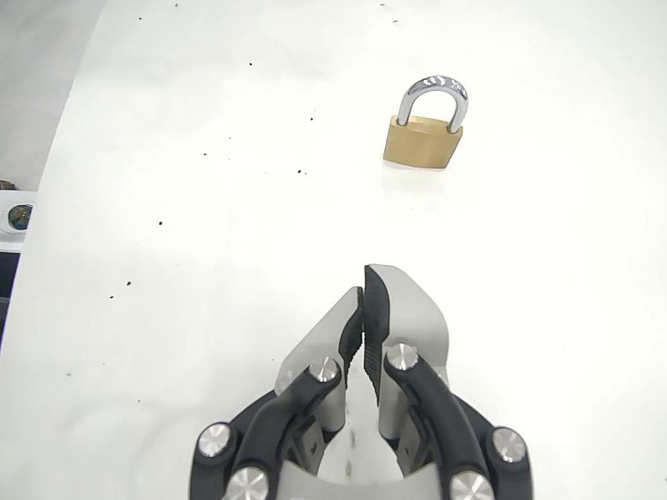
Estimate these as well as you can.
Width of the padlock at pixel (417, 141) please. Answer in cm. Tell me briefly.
Edge to edge, the padlock at pixel (417, 141) spans 4.1 centimetres.
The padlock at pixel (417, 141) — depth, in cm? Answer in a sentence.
The camera is separated from the padlock at pixel (417, 141) by 19.2 centimetres.
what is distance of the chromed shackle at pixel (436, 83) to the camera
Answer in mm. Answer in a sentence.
From the lens, the chromed shackle at pixel (436, 83) is about 156 millimetres away.
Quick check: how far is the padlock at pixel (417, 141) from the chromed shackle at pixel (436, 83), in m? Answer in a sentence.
The straight-line distance between the padlock at pixel (417, 141) and the chromed shackle at pixel (436, 83) is 0.039 metres.
